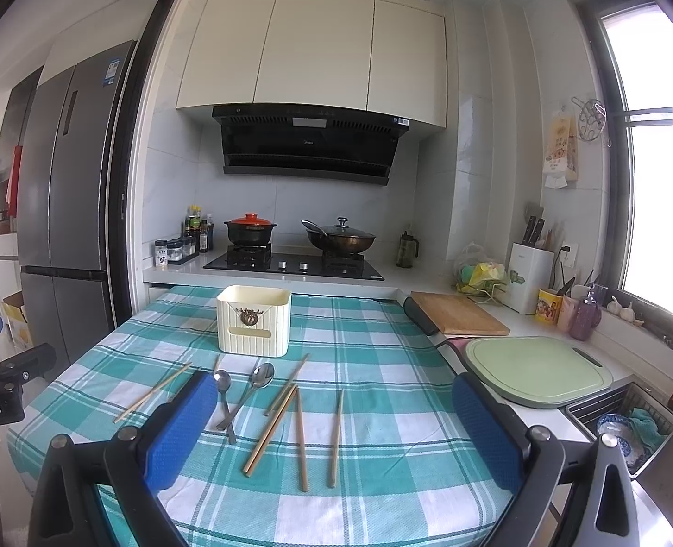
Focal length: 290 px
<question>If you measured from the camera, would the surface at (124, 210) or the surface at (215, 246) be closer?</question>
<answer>surface at (124, 210)</answer>
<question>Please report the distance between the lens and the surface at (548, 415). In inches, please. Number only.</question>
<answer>13.3</answer>
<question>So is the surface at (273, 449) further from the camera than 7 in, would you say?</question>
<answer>yes</answer>
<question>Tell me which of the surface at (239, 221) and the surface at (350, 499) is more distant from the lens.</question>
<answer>surface at (239, 221)</answer>
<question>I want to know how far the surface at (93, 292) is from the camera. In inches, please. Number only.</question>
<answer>35.5</answer>
